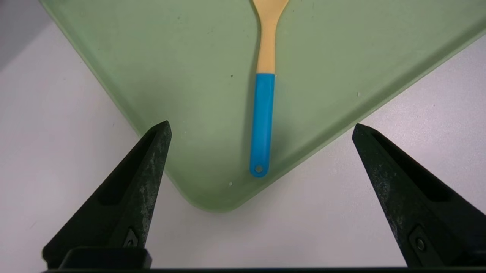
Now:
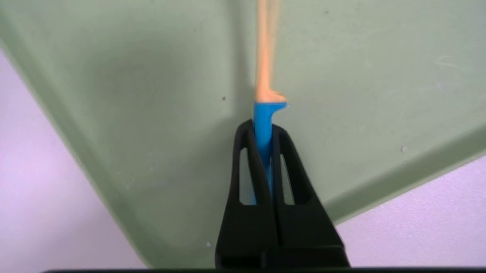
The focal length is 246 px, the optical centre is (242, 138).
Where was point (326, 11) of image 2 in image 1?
[292, 10]
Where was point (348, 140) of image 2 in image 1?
[319, 92]
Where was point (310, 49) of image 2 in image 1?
[285, 35]
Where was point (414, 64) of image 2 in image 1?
[354, 37]
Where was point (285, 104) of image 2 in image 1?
[273, 73]
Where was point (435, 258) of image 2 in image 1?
hidden
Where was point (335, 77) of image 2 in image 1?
[304, 52]
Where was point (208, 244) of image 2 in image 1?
[230, 183]
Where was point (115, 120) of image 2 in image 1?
[158, 100]
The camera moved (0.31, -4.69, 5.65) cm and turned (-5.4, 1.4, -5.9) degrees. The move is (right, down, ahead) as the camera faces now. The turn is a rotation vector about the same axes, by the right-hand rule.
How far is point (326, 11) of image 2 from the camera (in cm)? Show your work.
Match in image 1: (292, 10)
Lens distortion: small
Without the rotation = (292, 10) rotated by (5.4, -1.4, 5.9) degrees = (303, -14)
Parallax in y = -14 - 11 = -25 px
Pixels from centre = -14 - 138 = -152 px
Depth = (focal length * move down - pixels from centre * move ahead) / parallax = (246 * (-4.69) - (-152) * 5.65) / (-25) = (-1153.74 - (-858.8)) / (-25) = -294.94 / (-25) = 11.8 cm
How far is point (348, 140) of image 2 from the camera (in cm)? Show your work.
Match in image 1: (319, 92)
Lens distortion: small
Without the rotation = (319, 92) rotated by (5.4, -1.4, 5.9) degrees = (320, 76)
Parallax in y = 76 - 140 = -64 px
Pixels from centre = 76 - 138 = -62 px
Depth = (focal length * move down - pixels from centre * move ahead) / parallax = (246 * (-4.69) - (-62) * 5.65) / (-64) = (-1153.74 - (-350.3)) / (-64) = -803.44 / (-64) = 12.6 cm
